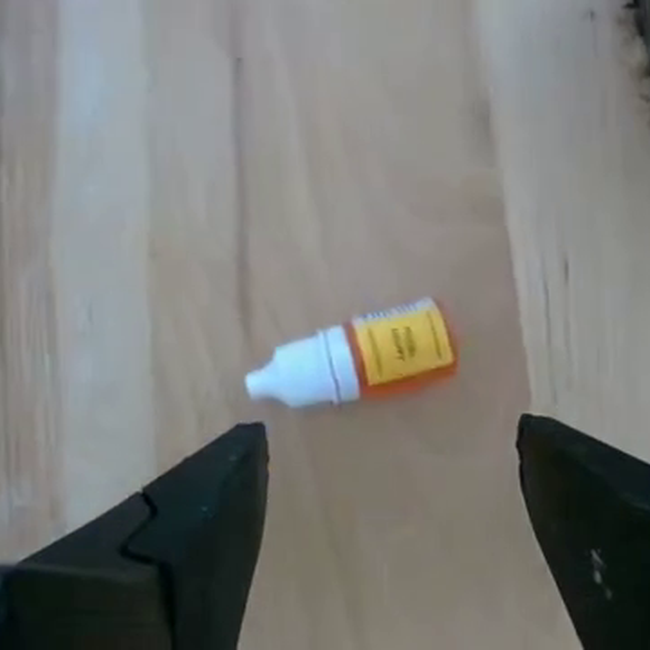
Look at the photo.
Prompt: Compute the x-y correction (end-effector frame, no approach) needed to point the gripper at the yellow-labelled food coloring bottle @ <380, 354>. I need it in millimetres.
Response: Left by 0 millimetres, then up by 6 millimetres

